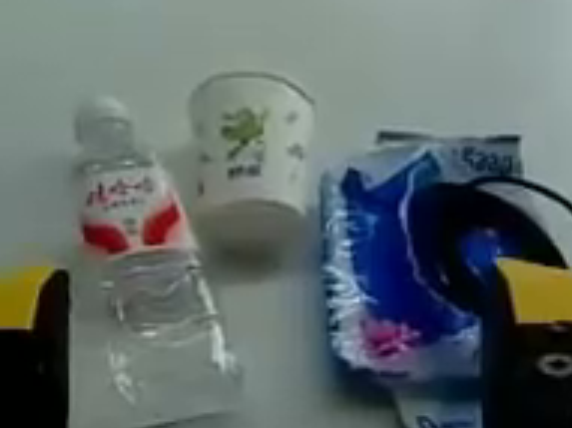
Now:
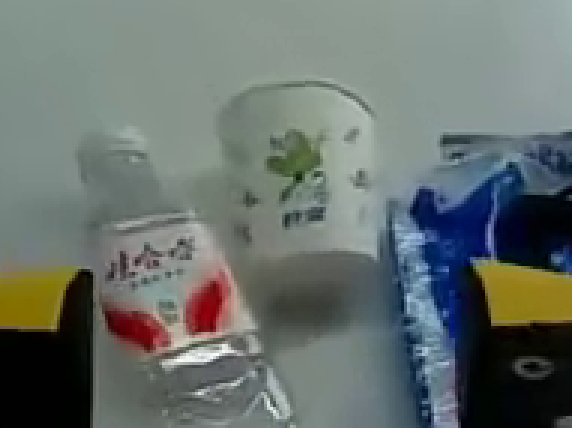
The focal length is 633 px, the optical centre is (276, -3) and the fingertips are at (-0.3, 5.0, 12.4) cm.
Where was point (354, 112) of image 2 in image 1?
[295, 100]
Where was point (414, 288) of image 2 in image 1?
[338, 250]
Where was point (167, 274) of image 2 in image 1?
[132, 201]
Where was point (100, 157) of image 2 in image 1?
[92, 123]
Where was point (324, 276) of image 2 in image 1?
[262, 229]
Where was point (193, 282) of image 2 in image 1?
[151, 208]
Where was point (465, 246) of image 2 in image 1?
[384, 220]
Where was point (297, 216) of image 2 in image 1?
[239, 171]
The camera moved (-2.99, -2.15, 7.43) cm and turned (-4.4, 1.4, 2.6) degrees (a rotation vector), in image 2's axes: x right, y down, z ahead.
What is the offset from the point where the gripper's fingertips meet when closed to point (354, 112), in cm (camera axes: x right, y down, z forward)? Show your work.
Match in image 1: (295, 100)
Lens distortion: small
With the camera's turn undone = (295, 100) rotated by (4.4, -1.4, -2.6) degrees = (283, 50)
Disparity in x = 283 - 354 = -71 px
Pixels from centre = 283 - 276 = 7 px
Depth = (focal length · move right - pixels from centre · move ahead) / disparity = (633 · (-2.99) - 7 · 7.43) / (-71) = (-1892.67 - 52.01) / (-71) = -1944.68 / (-71) = 27.4 cm
Right of the camera = (x - centre x) · depth / focal length = (354 - 276) · 27.4 / 633 = 3.4 cm
Down from the camera = (y - centre y) · depth / focal length = (112 - (-3)) · 27.4 / 633 = 5.0 cm
Offset = (right, down, depth) - fingertips = (3.4, 5.0, 27.4) - (-0.3, 5.0, 12.4) = (3.7, 0.0, 15.0) cm
Is that point where the fingertips would close? no
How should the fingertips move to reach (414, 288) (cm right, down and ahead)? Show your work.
Match in image 1: (338, 250)
Lens distortion: too large to triangulate
Estimated depth ≈ 24.3 cm
Right of the camera ≈ 5.8 cm
Down from the camera ≈ 12.3 cm
Offset = (right, down, depth) - fingertips = (5.8, 12.3, 24.3) - (-0.3, 5.0, 12.4) = (6.1, 7.3, 11.9) cm
Is that point where the fingertips would close? no
